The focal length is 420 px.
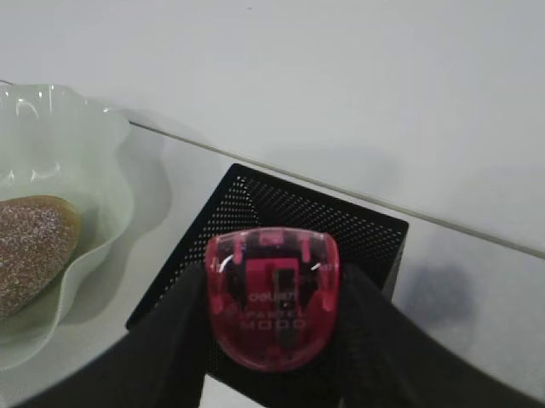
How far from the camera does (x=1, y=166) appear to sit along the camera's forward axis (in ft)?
1.064

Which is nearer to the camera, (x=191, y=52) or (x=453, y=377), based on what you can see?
(x=453, y=377)

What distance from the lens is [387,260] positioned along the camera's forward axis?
0.147m

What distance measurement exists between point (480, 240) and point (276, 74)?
20.5 cm

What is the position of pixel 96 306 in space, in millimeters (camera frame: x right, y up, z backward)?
(-110, -74, -261)

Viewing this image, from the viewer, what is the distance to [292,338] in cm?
11.1

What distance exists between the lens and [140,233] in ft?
0.940

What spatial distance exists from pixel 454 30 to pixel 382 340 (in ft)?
1.111

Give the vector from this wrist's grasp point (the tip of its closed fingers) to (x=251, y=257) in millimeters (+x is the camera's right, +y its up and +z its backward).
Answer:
(-5, 6, 8)

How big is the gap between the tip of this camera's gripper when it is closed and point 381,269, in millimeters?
47

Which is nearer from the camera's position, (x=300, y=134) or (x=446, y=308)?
(x=446, y=308)

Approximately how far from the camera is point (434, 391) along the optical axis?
62mm

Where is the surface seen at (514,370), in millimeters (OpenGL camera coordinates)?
(117, -89, -204)

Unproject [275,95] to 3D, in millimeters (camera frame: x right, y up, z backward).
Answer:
(1, 75, -340)

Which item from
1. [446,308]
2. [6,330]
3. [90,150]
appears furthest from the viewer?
[90,150]

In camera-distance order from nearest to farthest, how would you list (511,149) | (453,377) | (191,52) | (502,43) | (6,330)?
(453,377) < (6,330) < (511,149) < (502,43) < (191,52)

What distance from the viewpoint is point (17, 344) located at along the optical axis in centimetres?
25.2

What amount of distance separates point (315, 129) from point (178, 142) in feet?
0.355

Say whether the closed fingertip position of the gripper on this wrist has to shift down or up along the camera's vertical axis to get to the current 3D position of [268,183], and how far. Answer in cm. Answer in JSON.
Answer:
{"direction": "up", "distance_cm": 2.7}

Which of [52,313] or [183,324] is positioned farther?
[52,313]

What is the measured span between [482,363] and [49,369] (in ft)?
0.776

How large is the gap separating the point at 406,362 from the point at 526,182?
235 mm

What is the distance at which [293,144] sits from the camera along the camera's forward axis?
0.309 m

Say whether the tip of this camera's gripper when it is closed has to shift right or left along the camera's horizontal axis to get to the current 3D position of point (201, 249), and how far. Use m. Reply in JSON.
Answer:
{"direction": "left", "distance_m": 0.026}

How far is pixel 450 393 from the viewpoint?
6.2 cm

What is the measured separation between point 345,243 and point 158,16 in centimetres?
36.6

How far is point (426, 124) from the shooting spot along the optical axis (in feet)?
0.983
